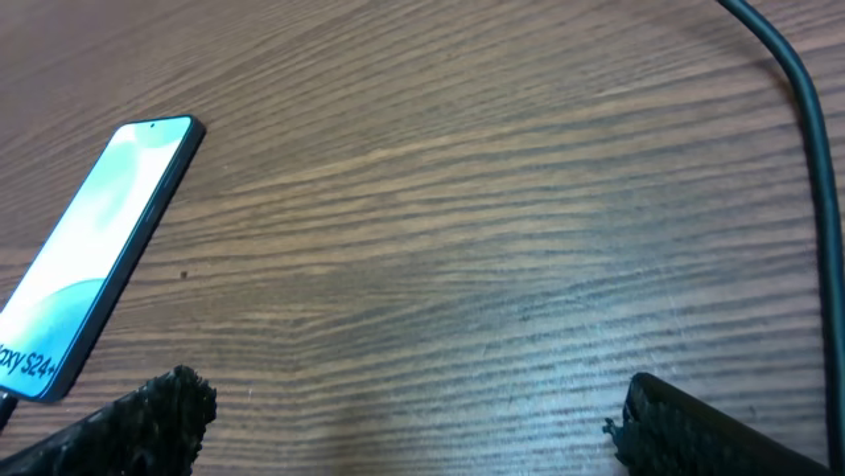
Along the approach direction, how far is the phone past the fingertips? Answer in millimeters. No need to be exact. Reply in plain English.
Answer:
About 96 millimetres, forward only.
I need to center on the phone. Shift left or right? Reply in plain English.
Answer:
left
